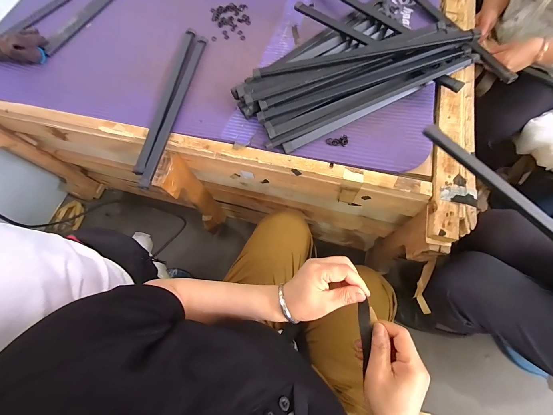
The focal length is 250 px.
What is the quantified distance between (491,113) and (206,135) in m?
0.707

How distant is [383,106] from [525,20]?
0.503 m

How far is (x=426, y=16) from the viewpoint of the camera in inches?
25.01

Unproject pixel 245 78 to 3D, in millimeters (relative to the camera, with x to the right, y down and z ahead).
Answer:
(-78, -322, 628)

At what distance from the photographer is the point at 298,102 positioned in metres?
0.545

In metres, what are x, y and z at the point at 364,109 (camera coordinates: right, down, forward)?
(0.189, -0.210, 0.535)

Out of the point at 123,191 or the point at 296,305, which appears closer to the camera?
the point at 296,305

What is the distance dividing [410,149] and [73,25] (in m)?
0.964

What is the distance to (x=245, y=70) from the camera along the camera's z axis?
0.635 metres

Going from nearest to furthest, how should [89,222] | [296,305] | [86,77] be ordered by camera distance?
[296,305]
[86,77]
[89,222]

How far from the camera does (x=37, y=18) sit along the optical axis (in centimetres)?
72.2

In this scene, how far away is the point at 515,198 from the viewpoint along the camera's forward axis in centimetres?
33.6

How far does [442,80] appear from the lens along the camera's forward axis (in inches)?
20.22

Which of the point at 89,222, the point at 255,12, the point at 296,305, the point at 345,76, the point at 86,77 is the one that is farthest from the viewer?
the point at 89,222

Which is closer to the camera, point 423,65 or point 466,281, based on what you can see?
point 466,281

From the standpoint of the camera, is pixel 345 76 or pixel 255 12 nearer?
pixel 345 76

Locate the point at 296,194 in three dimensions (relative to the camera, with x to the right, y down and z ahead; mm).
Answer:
(54, -37, 690)

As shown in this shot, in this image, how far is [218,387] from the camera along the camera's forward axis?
214mm

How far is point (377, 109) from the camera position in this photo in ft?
1.748

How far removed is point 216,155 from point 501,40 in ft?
2.854

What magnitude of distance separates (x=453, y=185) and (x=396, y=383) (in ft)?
1.179

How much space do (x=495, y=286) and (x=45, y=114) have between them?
104.0 centimetres

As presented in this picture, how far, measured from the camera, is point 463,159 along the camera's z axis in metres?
0.363
